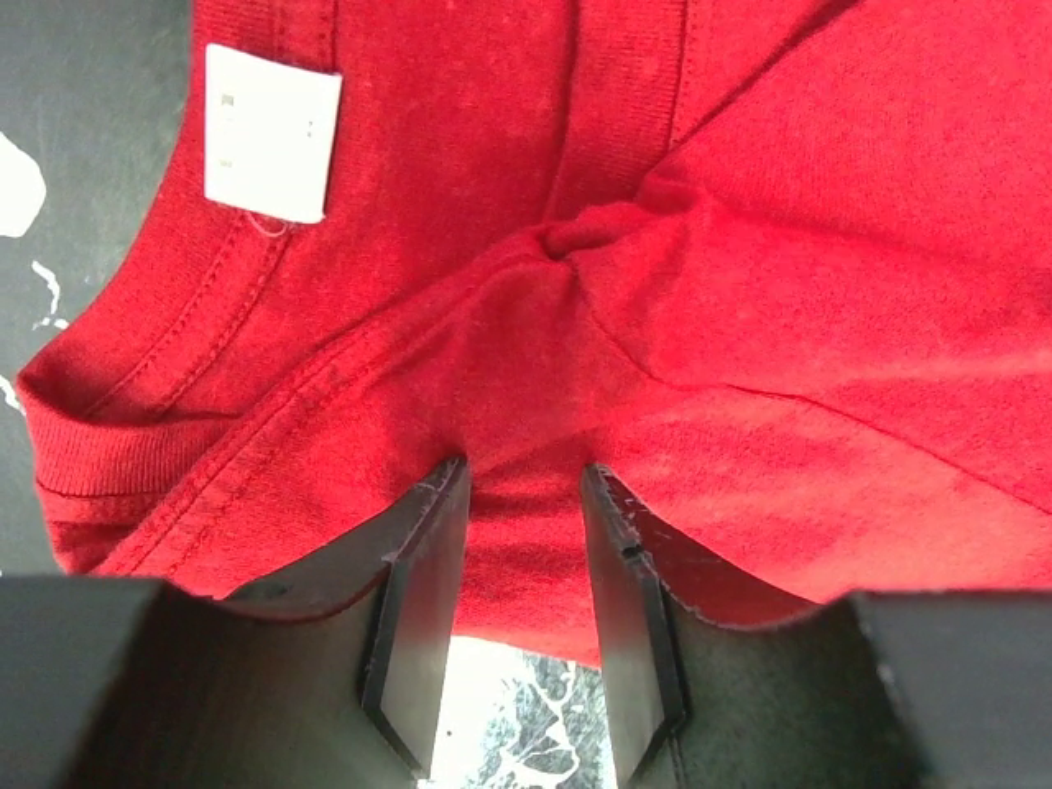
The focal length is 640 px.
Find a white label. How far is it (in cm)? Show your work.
Pixel: (273, 132)
Endpoints: (252, 211), (274, 63)
Apparent size = √((274 − 252)² + (211 − 63)²) = 150 px
Real size ≈ 2.5 cm
Depth = focal length × real size ÷ apparent size = 640 × 2.5 ÷ 150 = 10.7 cm
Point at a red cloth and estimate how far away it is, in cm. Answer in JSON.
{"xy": [742, 247], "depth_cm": 12.3}
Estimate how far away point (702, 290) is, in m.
0.124
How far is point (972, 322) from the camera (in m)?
0.132
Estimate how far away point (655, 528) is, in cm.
10.4
